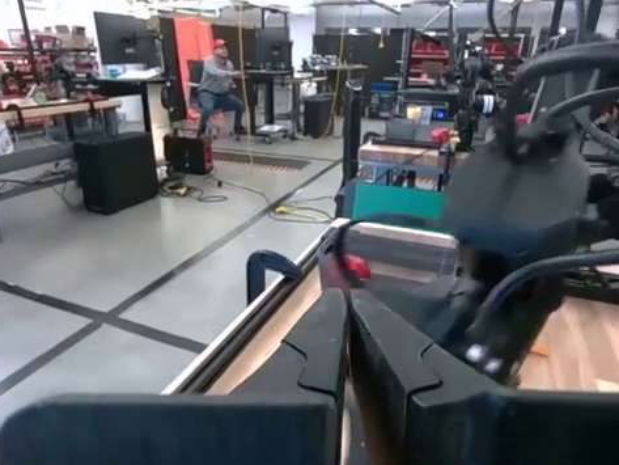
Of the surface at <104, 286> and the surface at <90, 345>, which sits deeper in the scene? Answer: The surface at <104, 286>
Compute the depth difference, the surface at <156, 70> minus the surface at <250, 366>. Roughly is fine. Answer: 370 centimetres
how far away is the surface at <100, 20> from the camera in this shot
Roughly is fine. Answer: 361 centimetres
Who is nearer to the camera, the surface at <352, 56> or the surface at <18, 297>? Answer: The surface at <18, 297>
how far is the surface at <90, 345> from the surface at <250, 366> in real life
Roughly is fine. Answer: 175 centimetres
